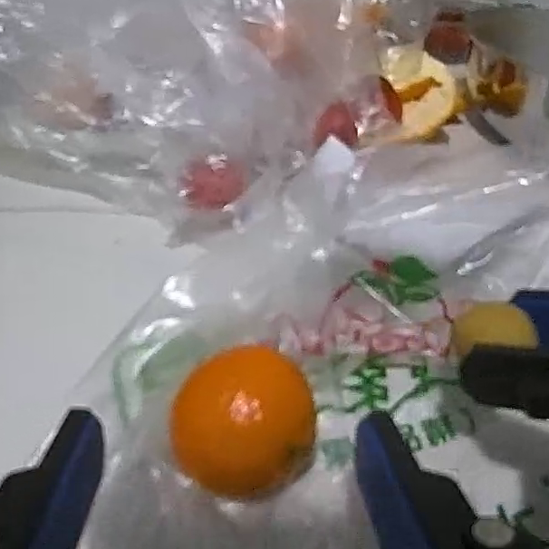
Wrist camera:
What's the grasp width for the orange at [245, 413]? [centimetres] Round it. Leave out the unit.
Answer: 4
Could you estimate how far the orange at [245, 413] is from the camera? [centimetres] Round it. Leave out the unit.
Answer: 14
